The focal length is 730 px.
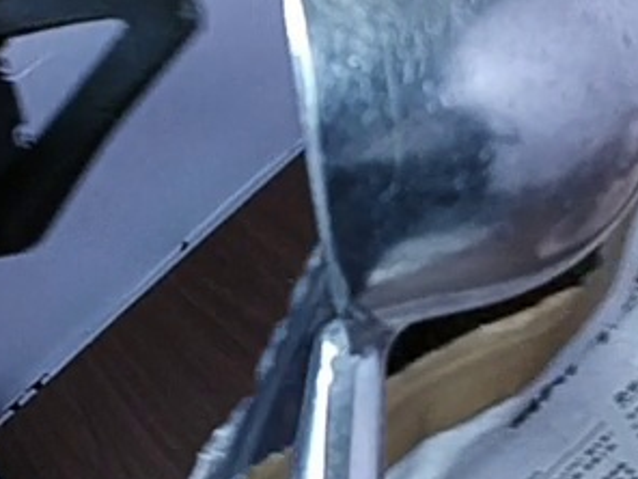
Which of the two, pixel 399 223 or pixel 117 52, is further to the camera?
pixel 117 52

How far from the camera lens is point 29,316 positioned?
644mm

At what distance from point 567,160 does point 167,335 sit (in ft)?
1.838

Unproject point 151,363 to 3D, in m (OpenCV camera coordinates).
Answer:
(-0.138, 0.103, 0.589)

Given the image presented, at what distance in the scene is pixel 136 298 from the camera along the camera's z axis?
0.649 meters

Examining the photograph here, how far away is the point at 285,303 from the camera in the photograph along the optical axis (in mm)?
589

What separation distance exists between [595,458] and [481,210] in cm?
17.7

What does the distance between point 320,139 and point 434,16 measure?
0.017 metres

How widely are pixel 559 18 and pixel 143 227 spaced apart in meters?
0.651

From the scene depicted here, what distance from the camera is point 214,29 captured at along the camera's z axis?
66.4 centimetres

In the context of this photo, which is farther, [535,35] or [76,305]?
[76,305]

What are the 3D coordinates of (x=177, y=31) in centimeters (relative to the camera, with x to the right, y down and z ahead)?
(-2.9, -4.3, 14.6)

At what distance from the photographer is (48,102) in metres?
0.581

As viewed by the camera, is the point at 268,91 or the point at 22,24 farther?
the point at 268,91

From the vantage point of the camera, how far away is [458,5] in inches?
2.71

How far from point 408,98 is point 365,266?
1.7cm

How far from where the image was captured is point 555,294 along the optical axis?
0.511ft

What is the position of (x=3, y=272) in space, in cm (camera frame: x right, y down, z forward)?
(-28.2, 3.1, 61.4)

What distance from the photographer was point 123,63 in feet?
0.490

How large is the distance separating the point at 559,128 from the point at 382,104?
0.067 ft

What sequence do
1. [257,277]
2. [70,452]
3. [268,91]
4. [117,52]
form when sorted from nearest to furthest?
[117,52] → [70,452] → [257,277] → [268,91]

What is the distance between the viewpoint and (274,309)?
58.9 centimetres

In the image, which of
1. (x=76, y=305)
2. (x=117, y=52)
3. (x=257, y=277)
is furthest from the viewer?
(x=76, y=305)
